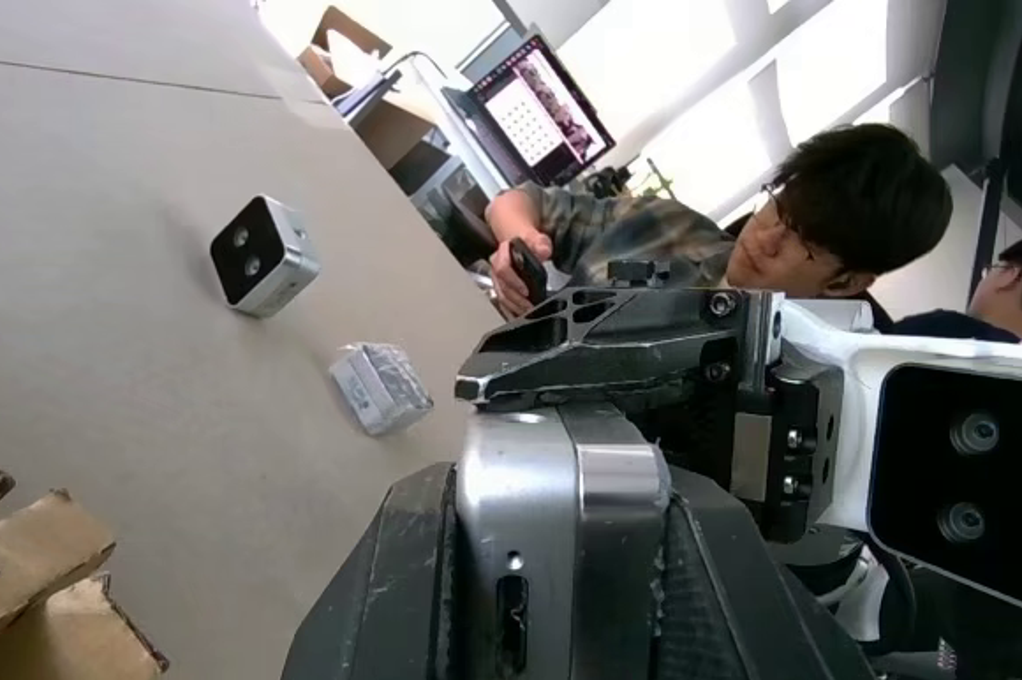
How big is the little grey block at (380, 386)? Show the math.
True size ~ 4.7 cm
Opposite edges: (357, 342), (402, 428)
Size in pixels = sqrt((402 - 357)**2 + (428 - 342)**2) = 97 px
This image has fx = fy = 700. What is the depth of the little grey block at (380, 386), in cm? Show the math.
Depth = focal length * true size / size in pixels = 700 * 4.7 / 97 = 33.9 cm
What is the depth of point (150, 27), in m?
0.40
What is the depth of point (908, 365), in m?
0.14
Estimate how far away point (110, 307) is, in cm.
24.7
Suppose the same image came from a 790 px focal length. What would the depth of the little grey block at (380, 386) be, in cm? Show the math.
Depth = focal length * true size / size in pixels = 790 * 4.7 / 97 = 38.3 cm
